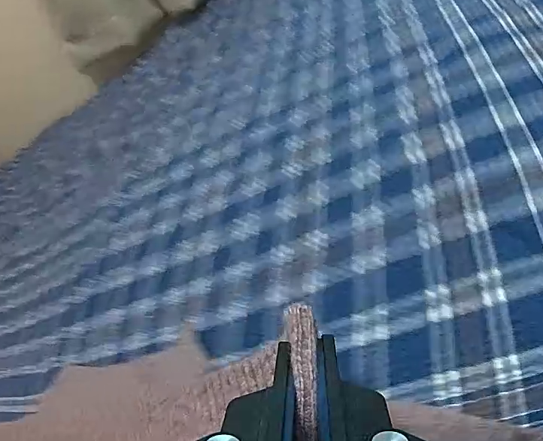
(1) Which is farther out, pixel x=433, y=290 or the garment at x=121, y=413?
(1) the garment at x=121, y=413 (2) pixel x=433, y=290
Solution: 1
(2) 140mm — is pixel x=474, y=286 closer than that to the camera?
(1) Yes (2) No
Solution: 2
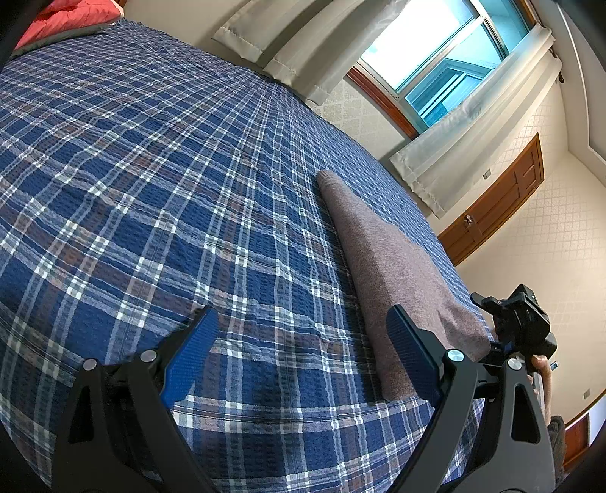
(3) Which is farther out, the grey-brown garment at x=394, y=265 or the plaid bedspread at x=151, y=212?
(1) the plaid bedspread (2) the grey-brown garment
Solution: 2
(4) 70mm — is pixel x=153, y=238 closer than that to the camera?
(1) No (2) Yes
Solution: 1
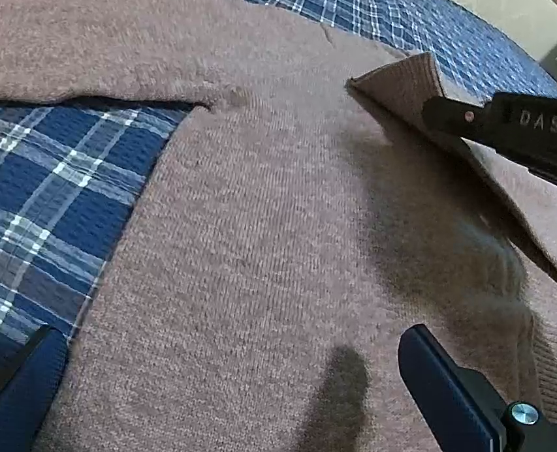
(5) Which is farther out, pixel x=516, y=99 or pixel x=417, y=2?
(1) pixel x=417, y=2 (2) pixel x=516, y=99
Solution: 1
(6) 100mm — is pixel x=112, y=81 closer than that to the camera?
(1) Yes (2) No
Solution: 2
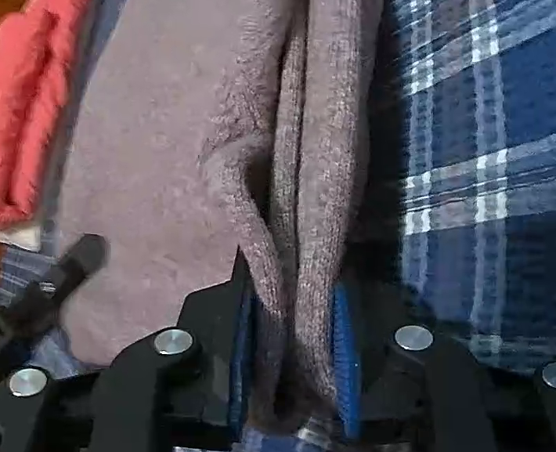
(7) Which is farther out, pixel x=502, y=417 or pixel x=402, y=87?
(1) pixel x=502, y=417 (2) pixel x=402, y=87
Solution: 2
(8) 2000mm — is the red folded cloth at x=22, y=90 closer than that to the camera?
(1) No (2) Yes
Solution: 2
